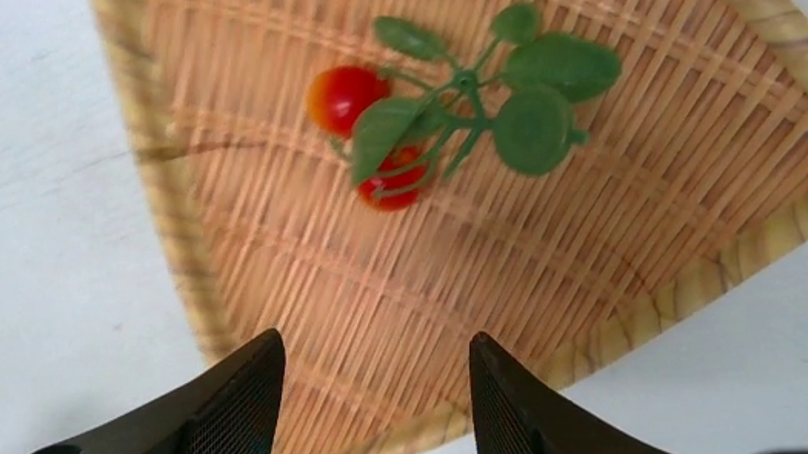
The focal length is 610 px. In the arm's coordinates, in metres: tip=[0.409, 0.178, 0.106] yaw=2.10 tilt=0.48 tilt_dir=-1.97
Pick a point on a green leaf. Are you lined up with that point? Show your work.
Green leaf: pixel (579, 68)
Going straight down, the gripper lands at: (448, 220)
Offset right in the picture: about 0.037 m
Offset up in the picture: about 0.056 m
Picture right, in the arm's axes = (cos(yaw), sin(yaw)) = (cos(2.10), sin(2.10)) = (-0.505, 0.863)
Picture up, in the arm's axes = (-sin(yaw), cos(yaw)) = (-0.863, -0.505)
Move = offset right * picture right + offset up * picture up = 0.037 * (-0.505, 0.863) + 0.056 * (-0.863, -0.505) = (-0.067, 0.004) m
Target = tip + move = (0.409, 0.178) + (-0.067, 0.004) = (0.342, 0.182) m
Length of the move = sqrt((-0.067)^2 + 0.004^2) = 0.067 m
Lined up (within 0.02 m)? 0.067 >= 0.02, so no
